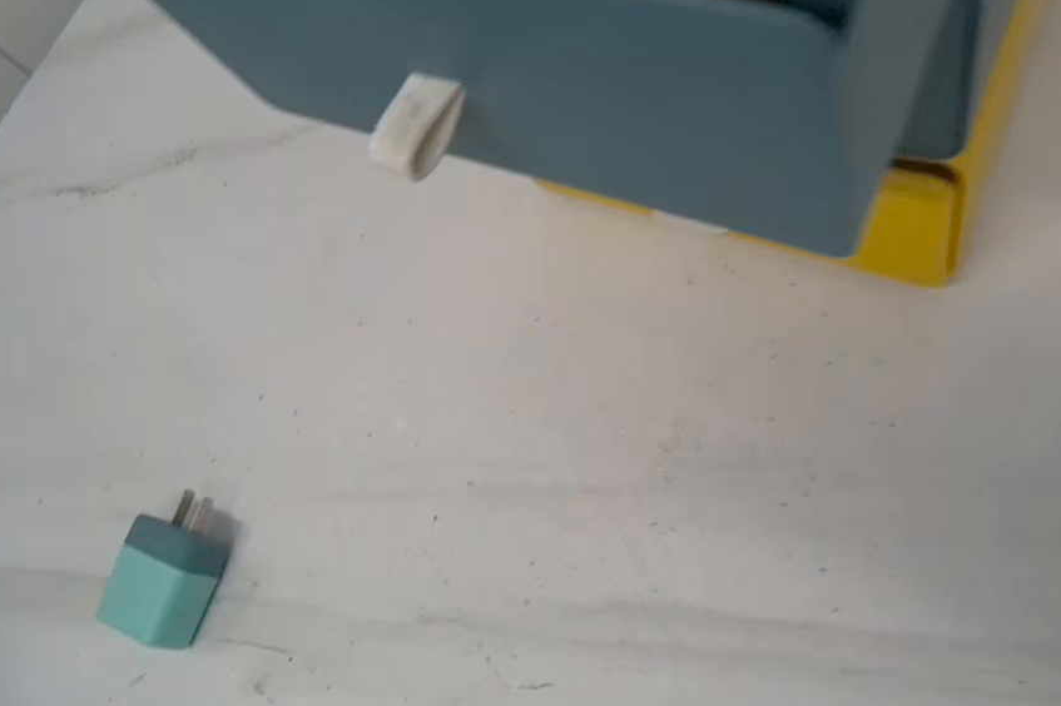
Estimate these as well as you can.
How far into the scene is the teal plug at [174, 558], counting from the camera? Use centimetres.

36.7 cm

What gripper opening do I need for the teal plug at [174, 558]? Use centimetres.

4.4 cm

